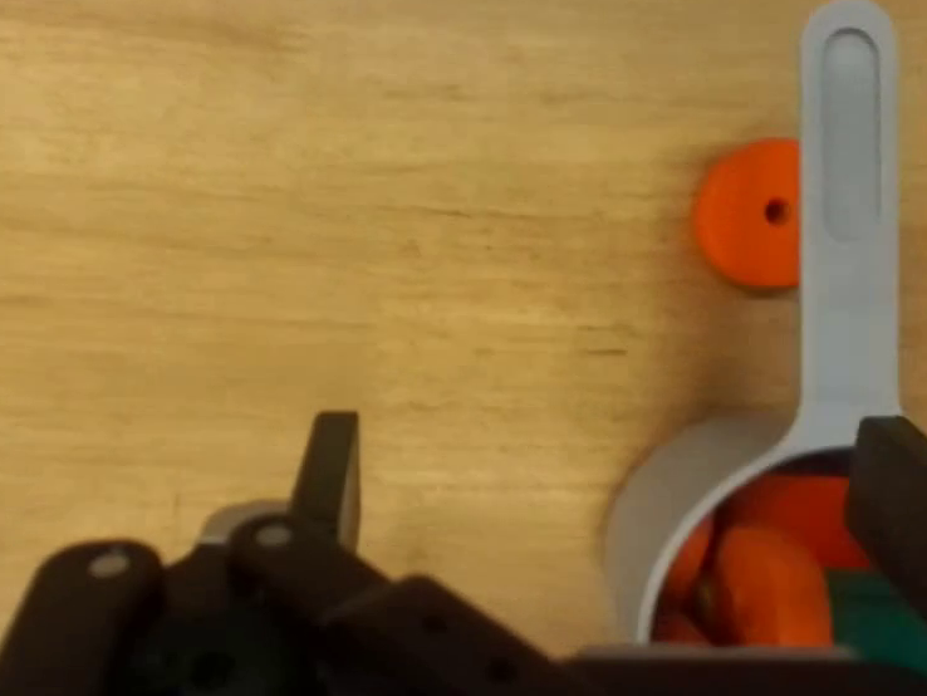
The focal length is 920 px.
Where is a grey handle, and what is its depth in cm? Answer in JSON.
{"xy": [848, 38], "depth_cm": 17.8}
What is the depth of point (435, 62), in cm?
22.6
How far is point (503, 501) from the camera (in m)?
0.242
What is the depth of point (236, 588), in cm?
11.1
